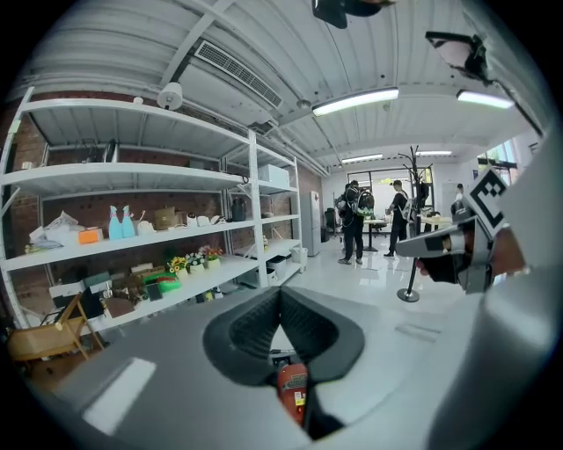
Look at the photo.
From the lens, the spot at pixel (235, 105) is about one hundred thirty-two centimetres away.
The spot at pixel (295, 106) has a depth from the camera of one hundred seventy-eight centimetres.
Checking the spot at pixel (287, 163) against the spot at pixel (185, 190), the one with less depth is the spot at pixel (185, 190).
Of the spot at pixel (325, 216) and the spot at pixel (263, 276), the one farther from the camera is the spot at pixel (325, 216).
